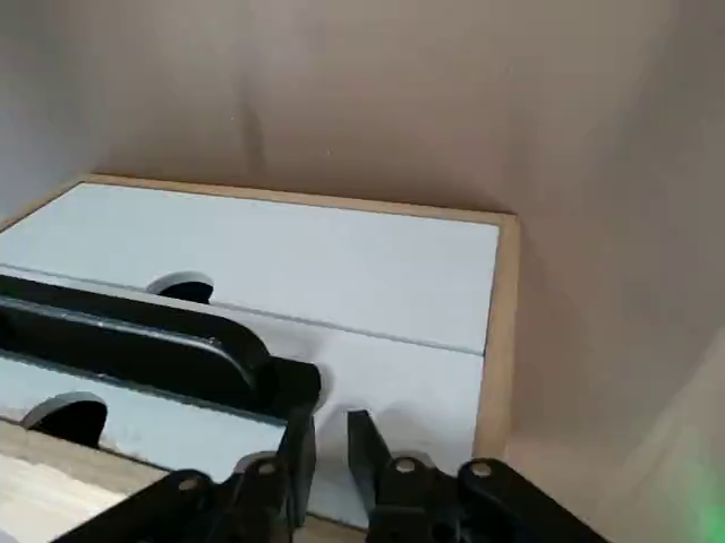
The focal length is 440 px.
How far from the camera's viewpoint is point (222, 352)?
162mm

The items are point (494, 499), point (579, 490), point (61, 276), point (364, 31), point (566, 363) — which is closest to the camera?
point (494, 499)

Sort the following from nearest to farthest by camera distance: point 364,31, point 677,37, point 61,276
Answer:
point 677,37 → point 364,31 → point 61,276

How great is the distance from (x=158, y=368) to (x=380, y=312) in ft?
0.326

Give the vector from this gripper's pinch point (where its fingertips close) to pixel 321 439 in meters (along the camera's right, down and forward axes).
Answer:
(-0.007, 0.007, 0.008)

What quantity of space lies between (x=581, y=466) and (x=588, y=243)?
0.261m

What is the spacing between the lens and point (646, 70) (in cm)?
20.3

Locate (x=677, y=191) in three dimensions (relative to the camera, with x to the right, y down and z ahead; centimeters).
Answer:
(16.8, -4.4, 23.3)

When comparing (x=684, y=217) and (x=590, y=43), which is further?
(x=684, y=217)

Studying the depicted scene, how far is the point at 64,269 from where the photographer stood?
0.255 metres

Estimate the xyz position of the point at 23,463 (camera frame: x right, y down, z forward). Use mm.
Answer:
(-128, 71, 164)

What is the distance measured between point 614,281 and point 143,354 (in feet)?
0.889

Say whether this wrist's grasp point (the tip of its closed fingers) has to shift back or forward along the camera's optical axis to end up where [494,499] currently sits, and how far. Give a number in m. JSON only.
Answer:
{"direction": "back", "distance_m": 0.061}

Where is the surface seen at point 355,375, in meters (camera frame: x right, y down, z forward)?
(-0.004, 0.043, 0.185)

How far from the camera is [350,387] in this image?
180 millimetres

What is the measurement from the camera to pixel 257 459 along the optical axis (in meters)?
0.112

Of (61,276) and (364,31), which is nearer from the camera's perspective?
(364,31)

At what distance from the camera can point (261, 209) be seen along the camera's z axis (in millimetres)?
292

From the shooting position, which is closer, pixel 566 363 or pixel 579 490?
pixel 566 363

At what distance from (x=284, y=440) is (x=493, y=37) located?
0.204m

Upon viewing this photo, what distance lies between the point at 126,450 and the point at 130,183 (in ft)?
0.765

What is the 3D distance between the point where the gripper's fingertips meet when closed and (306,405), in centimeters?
2.1

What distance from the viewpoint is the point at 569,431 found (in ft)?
1.270

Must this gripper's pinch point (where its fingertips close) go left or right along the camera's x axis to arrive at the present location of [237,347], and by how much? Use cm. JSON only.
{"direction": "left", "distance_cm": 3.9}

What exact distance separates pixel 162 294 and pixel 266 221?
77mm

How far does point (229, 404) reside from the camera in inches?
6.95

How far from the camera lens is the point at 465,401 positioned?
0.171 m
